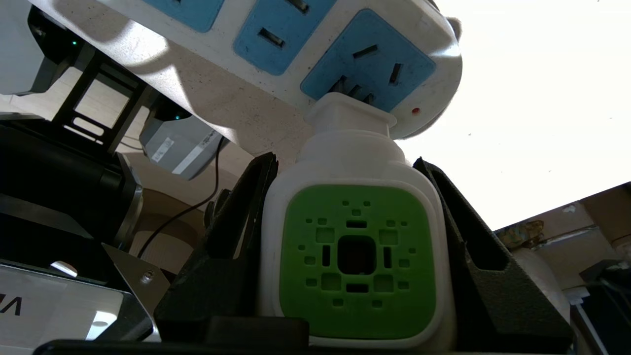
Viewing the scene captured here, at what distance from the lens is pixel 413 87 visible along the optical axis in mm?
128

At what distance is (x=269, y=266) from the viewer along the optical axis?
3.14 inches

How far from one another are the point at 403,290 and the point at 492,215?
0.643 ft

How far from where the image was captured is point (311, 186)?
84mm

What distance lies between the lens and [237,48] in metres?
0.113

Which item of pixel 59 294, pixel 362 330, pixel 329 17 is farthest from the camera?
pixel 59 294

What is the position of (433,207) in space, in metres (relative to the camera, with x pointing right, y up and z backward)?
(0.031, -0.008, -0.086)

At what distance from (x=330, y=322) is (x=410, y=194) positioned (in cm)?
3.8

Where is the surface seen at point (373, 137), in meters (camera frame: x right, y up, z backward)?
(0.017, 0.012, -0.097)

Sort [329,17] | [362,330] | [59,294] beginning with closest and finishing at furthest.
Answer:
1. [362,330]
2. [329,17]
3. [59,294]

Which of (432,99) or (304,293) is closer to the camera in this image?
(304,293)

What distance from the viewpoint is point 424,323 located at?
7.4 cm

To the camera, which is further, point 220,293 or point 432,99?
point 432,99

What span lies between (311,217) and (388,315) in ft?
0.097

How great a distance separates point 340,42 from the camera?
0.115 metres

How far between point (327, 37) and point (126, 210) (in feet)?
1.322

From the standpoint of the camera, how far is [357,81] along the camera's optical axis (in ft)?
0.412

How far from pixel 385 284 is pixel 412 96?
0.274ft

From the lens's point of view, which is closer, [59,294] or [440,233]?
[440,233]

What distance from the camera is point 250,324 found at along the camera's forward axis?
0.063 metres

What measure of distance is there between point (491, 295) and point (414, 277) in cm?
1.8

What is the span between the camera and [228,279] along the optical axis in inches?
3.03

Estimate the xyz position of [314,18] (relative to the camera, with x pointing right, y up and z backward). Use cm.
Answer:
(-0.1, 5.4, -10.9)
